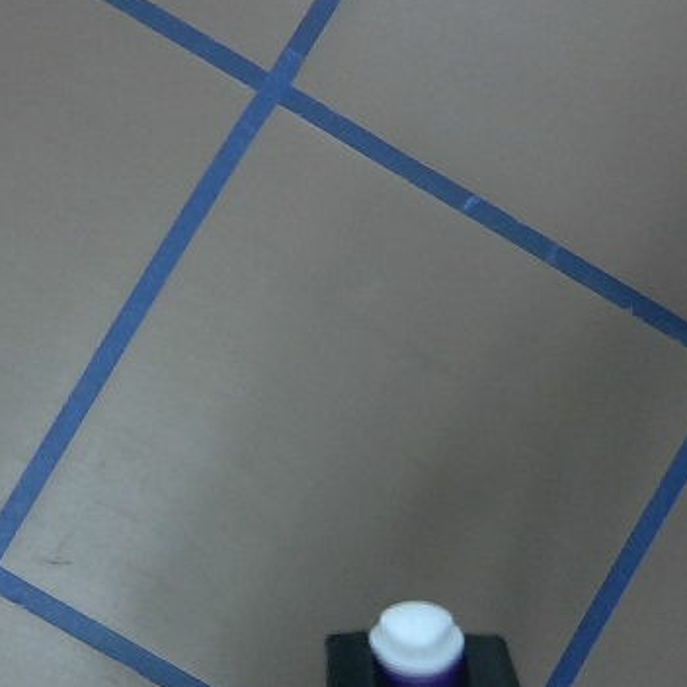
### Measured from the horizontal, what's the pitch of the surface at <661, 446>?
0°

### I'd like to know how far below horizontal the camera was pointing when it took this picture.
85°

